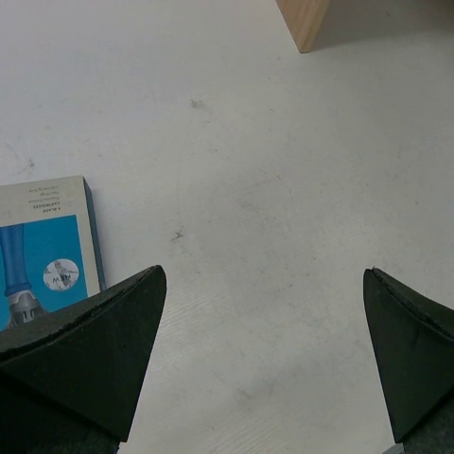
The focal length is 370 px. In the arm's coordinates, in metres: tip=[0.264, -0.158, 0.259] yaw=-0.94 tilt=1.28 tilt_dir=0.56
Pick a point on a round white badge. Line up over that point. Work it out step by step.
Round white badge: at (60, 276)
Spot straight below the gripper: (216, 338)
Gap right in the picture ≈ -0.143 m
Gap up in the picture ≈ 0.041 m
Picture right, in the arm's axes = (cos(yaw), sin(yaw)) = (cos(-0.94), sin(-0.94)) = (0.590, -0.808)
Picture up, in the arm's axes = (-sin(yaw), cos(yaw)) = (0.808, 0.590)
Move = gap right × picture right + gap up × picture up = -0.143 × (0.590, -0.808) + 0.041 × (0.808, 0.590) = (-0.051, 0.140) m
Goal = tip + move = (0.264, -0.158) + (-0.051, 0.140) = (0.213, -0.018) m
Length of the move = √((-0.051)² + 0.140²) = 0.149 m
Lined up before the move (within 0.02 m)? 0.149 ≥ 0.02, so no
